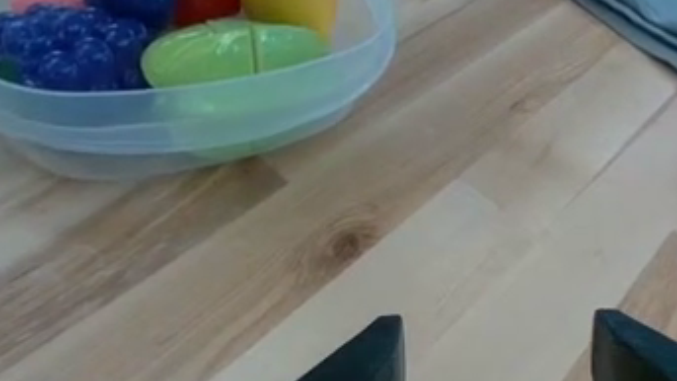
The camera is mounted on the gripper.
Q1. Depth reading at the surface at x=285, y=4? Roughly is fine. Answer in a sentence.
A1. Along the camera's viewing axis, the surface at x=285, y=4 is 0.27m out.

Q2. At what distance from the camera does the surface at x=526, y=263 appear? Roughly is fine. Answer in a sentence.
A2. From the look of it, the surface at x=526, y=263 is 0.25m from the camera.

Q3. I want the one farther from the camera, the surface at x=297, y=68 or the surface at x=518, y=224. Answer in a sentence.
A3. For the surface at x=297, y=68 versus the surface at x=518, y=224, the deeper object is the surface at x=518, y=224.

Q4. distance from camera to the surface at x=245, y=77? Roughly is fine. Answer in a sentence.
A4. Seen from the camera, the surface at x=245, y=77 lies at a depth of 0.22m.

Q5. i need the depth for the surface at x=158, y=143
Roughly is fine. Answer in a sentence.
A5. The surface at x=158, y=143 is at a depth of 0.22m.

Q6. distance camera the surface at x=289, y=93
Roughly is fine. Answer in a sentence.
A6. The surface at x=289, y=93 lies at roughly 0.23m from the camera.

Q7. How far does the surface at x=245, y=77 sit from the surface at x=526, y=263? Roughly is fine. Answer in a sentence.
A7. The real-world distance between the surface at x=526, y=263 and the surface at x=245, y=77 is approximately 0.13m.

